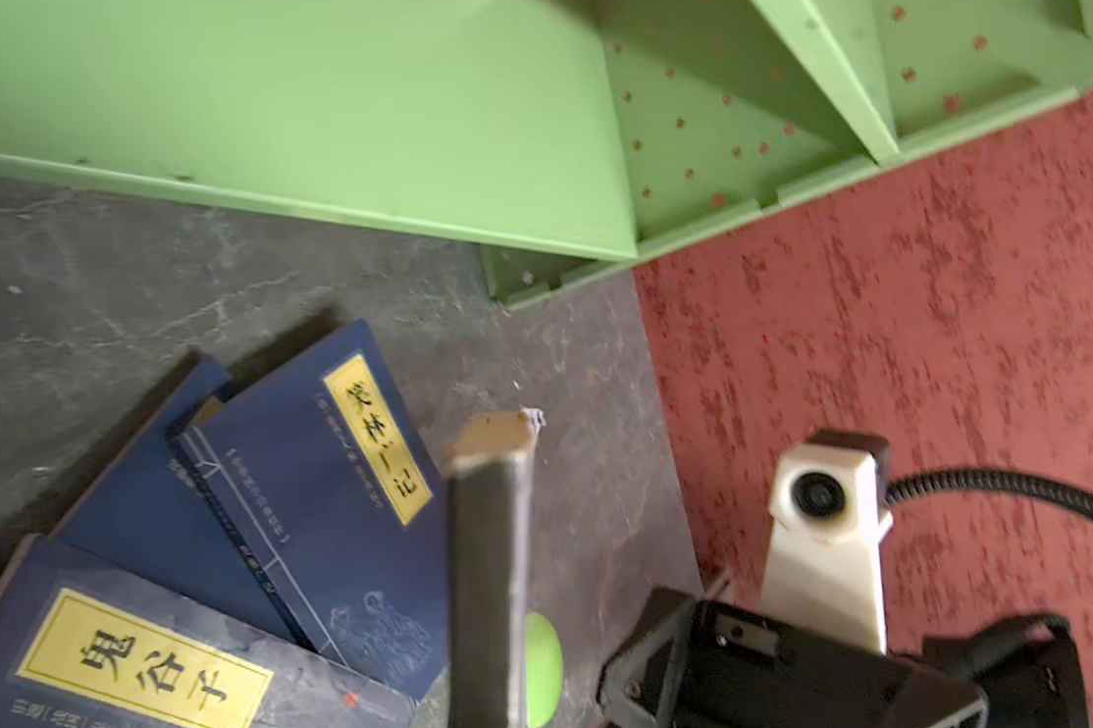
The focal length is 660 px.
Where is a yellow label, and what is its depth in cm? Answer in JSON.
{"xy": [105, 655], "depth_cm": 24.6}
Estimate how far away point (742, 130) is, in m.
0.394
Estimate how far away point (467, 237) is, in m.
0.306
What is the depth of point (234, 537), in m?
0.307
